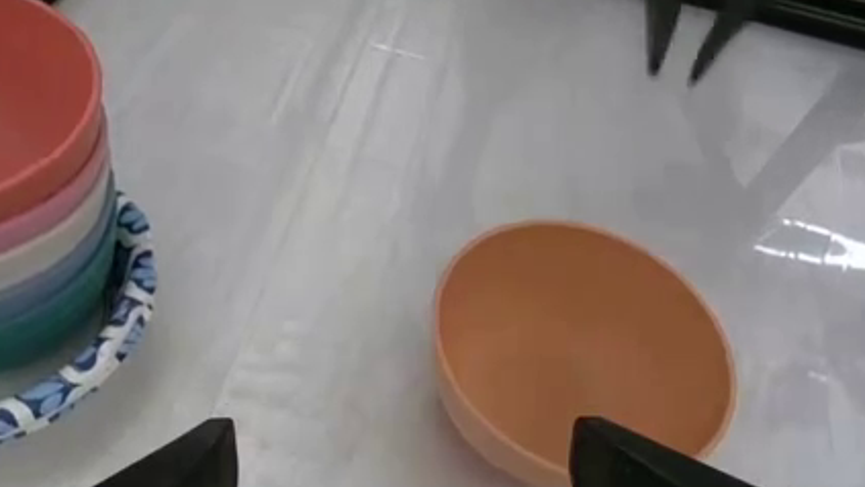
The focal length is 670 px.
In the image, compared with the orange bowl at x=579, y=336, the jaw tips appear lower.
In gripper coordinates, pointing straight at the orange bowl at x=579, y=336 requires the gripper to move down.
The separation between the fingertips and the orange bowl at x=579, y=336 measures 315 mm.
